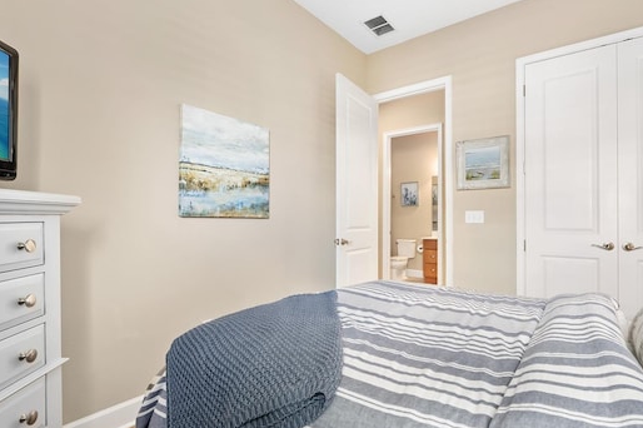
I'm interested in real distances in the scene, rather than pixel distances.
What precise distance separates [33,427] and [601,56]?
3.68m

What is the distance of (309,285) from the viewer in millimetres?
3017

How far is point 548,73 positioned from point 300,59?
202 centimetres

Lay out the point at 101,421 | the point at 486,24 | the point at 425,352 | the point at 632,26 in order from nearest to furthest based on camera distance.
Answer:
1. the point at 425,352
2. the point at 101,421
3. the point at 632,26
4. the point at 486,24

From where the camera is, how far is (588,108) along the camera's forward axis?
246 cm

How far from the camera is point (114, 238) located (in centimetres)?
182

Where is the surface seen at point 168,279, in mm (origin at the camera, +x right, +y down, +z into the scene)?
(-883, 378, 2044)

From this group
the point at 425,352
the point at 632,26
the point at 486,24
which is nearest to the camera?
the point at 425,352

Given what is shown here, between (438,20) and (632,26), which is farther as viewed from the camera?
(438,20)

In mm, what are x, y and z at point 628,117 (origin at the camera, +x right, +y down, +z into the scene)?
(2173, -686, 2309)

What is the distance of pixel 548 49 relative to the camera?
8.63ft

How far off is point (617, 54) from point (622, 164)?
0.80m

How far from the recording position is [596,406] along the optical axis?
59 centimetres

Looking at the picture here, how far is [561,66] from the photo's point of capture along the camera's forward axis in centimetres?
257

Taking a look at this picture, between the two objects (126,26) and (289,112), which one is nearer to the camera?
(126,26)

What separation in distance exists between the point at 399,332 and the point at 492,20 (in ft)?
9.78

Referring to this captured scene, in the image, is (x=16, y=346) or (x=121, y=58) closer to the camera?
(x=16, y=346)

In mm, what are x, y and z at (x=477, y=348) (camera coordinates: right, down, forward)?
(458, 392, 997)

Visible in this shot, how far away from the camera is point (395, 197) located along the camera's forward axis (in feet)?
21.2

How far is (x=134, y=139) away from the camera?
6.22ft

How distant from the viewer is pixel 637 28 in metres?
2.27

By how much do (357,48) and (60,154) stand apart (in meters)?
2.94

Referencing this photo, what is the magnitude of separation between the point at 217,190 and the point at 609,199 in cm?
276
